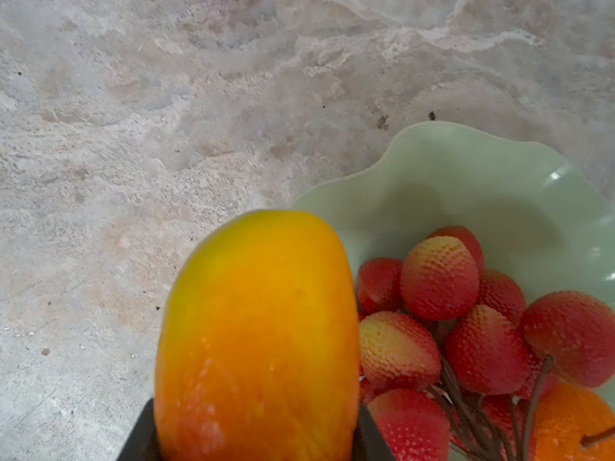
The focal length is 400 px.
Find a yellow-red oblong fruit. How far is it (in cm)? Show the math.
Location: (258, 352)
Opposite edges: (156, 369), (358, 369)
Size in the image = 358 − 156 = 202 px
Actual size ≈ 4.0 cm
Distance = focal length × actual size ÷ size in the image = 400 × 4.0 ÷ 202 = 7.9 cm
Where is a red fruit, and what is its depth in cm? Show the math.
Location: (570, 326)
Opposite edges: (554, 358), (605, 303)
Size in the image = √((605 − 554)² + (358 − 303)²) = 75 px
Actual size ≈ 3.2 cm
Distance = focal length × actual size ÷ size in the image = 400 × 3.2 ÷ 75 = 17.1 cm
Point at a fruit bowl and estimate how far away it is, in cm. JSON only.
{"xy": [450, 174], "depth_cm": 22.1}
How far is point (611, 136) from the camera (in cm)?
29.0
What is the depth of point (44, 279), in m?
0.224
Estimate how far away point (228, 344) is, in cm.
7.4
